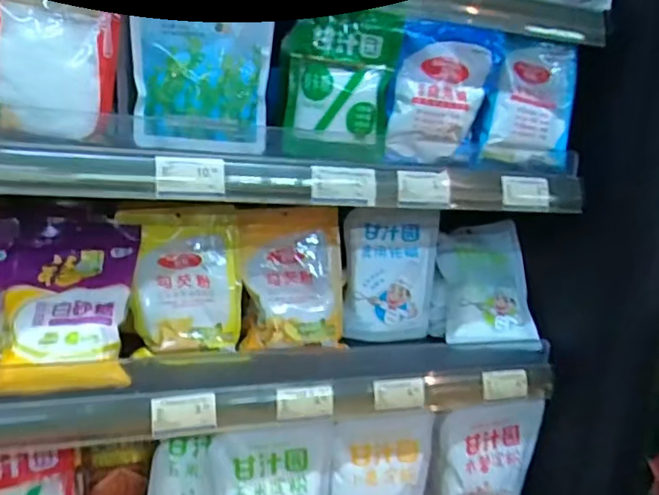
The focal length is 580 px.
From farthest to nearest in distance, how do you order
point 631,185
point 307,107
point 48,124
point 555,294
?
point 555,294 > point 631,185 > point 307,107 > point 48,124

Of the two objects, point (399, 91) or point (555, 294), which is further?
point (555, 294)

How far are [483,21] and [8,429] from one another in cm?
74.9

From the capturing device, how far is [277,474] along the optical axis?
2.346ft

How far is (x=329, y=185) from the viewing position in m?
0.623

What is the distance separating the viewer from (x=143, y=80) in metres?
0.579

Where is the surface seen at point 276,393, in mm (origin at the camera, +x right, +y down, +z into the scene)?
(-60, 167, 657)

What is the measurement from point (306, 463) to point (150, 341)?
247 mm

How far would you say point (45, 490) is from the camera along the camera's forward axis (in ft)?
2.362

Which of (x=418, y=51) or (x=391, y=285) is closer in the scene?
(x=418, y=51)

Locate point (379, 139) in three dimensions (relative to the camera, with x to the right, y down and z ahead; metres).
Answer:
(0.056, -0.122, 0.652)

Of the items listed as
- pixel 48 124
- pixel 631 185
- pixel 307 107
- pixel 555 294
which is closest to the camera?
pixel 48 124

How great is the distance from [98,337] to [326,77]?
1.220 feet

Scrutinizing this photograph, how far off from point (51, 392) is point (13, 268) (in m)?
0.166

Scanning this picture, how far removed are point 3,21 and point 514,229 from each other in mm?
750

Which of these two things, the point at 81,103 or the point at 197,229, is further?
the point at 197,229

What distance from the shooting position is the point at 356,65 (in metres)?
0.631

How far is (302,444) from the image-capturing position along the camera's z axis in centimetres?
72.5

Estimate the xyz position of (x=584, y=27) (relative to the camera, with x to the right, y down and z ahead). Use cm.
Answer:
(32.9, -28.4, 74.4)

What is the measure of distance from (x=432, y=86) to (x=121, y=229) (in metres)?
0.416

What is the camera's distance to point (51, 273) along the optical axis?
66.8 centimetres

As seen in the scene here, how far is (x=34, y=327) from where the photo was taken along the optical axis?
2.032 feet

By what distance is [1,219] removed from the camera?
2.255 feet
